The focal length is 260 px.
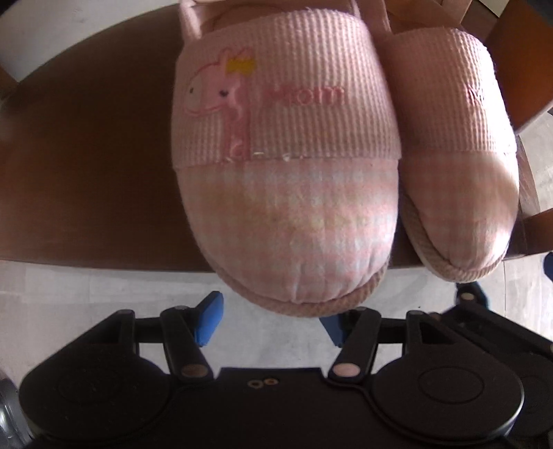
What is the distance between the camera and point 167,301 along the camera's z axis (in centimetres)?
23.1

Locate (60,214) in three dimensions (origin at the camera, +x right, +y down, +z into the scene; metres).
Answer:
(-0.162, -0.019, 0.150)

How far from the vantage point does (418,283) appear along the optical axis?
225 mm

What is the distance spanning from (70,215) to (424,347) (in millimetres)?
220

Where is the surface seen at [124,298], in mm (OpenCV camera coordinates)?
(-152, 62, 233)

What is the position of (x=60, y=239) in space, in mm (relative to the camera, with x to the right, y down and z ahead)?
(-161, 1, 148)

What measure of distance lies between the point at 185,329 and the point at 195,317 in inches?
0.74

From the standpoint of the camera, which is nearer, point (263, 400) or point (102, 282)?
point (263, 400)

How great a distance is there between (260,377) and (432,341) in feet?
0.214

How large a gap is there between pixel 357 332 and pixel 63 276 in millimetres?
326

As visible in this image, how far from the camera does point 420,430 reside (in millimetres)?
36

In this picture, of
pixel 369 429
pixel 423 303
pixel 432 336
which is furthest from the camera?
pixel 423 303

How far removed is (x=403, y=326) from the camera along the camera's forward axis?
0.288 feet

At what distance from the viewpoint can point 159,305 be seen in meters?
0.231

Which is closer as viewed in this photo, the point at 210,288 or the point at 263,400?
the point at 263,400

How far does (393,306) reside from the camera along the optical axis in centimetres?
22.3

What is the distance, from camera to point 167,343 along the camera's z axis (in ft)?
0.243

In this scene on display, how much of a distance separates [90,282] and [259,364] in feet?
0.671

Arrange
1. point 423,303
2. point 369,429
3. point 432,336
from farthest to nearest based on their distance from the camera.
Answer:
point 423,303 > point 432,336 > point 369,429

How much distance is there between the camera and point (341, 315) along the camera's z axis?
0.103m

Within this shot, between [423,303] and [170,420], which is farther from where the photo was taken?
[423,303]

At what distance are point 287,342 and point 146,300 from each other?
5.61 inches

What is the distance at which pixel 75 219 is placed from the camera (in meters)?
0.149
